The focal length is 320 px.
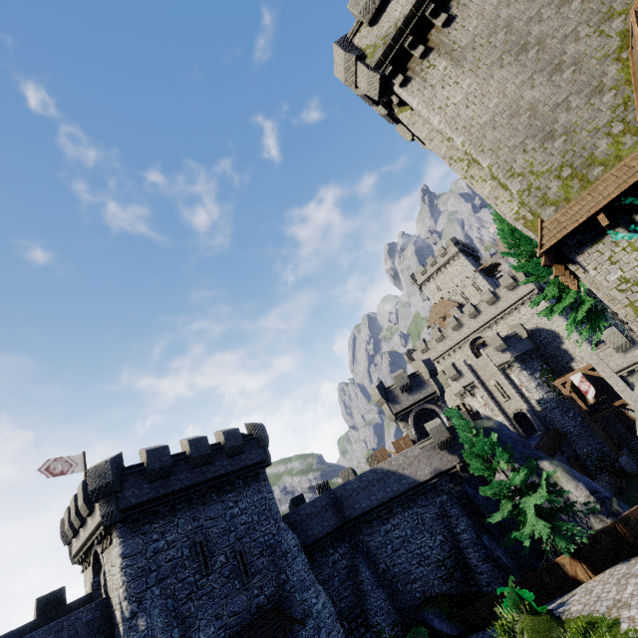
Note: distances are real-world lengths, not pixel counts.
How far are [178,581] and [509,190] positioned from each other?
2415cm

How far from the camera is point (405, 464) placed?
2600 centimetres

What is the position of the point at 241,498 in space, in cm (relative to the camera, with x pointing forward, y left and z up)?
(2172, 526, -1225)

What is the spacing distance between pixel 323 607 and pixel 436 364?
3620cm

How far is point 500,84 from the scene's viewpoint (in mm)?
11375

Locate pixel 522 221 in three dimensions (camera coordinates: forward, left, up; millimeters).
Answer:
(11703, -7479, 3566)

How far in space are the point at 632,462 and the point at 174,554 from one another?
40.1 m

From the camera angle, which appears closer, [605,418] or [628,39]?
[628,39]

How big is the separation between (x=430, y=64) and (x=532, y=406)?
123 ft

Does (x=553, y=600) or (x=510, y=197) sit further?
(x=553, y=600)

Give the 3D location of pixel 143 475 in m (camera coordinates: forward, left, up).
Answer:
(18.80, 10.37, -9.19)

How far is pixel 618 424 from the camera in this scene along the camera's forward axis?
34812 mm

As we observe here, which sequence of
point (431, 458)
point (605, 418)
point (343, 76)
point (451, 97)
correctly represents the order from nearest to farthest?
point (451, 97), point (343, 76), point (431, 458), point (605, 418)

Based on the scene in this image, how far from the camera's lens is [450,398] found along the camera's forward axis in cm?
4772

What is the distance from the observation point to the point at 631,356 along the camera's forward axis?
1171 inches

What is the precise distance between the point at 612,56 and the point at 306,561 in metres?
28.5

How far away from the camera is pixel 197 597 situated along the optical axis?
17188 millimetres

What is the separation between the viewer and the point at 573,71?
9938 mm

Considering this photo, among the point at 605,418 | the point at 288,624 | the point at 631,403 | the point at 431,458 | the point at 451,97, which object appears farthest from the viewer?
the point at 605,418

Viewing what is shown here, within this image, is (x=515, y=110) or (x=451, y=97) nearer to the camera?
(x=515, y=110)

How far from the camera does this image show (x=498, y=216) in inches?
821

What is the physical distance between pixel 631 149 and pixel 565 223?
2.42 meters

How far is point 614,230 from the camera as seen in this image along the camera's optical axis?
9.16 m
